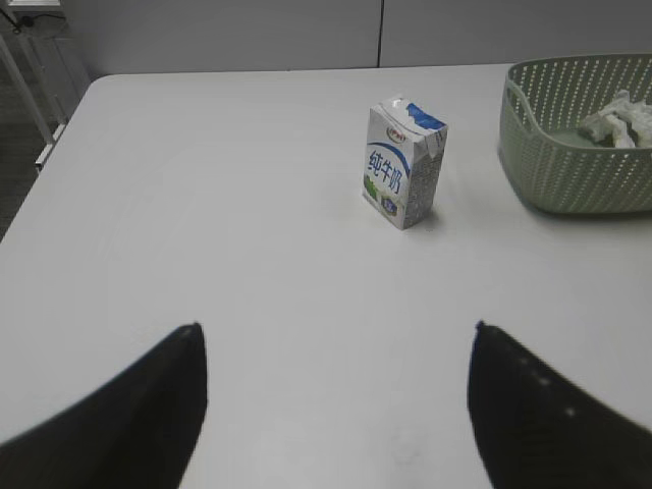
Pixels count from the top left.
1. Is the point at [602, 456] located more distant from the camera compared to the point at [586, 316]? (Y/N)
N
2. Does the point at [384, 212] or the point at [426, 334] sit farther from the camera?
point at [384, 212]
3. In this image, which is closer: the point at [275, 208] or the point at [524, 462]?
point at [524, 462]
